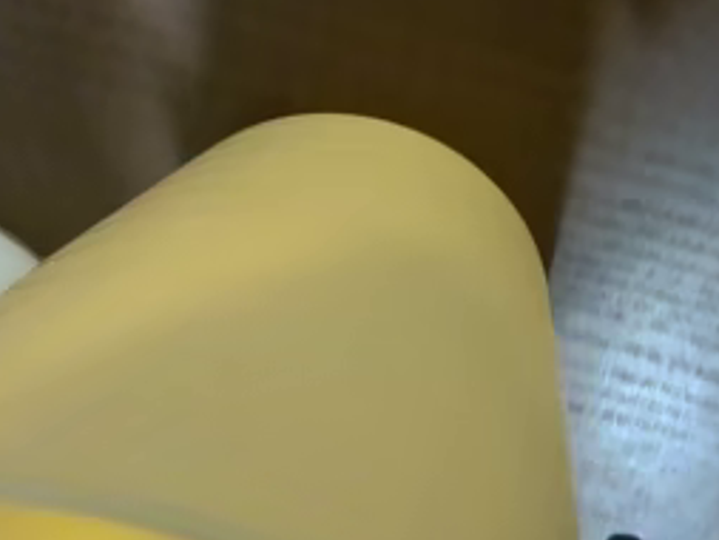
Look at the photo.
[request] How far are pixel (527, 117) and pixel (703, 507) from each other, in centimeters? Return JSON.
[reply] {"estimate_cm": 7.9}
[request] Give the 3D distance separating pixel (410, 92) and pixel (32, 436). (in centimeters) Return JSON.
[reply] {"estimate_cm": 7.4}
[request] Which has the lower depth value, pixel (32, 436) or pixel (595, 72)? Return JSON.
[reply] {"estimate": "pixel (32, 436)"}
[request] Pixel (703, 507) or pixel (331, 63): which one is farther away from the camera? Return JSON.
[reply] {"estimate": "pixel (703, 507)"}
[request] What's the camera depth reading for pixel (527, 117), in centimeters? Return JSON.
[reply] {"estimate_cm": 12.4}
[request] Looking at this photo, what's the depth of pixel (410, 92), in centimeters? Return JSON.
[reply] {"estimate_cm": 12.7}
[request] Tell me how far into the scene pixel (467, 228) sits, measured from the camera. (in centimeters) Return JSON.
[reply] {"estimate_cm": 11.5}
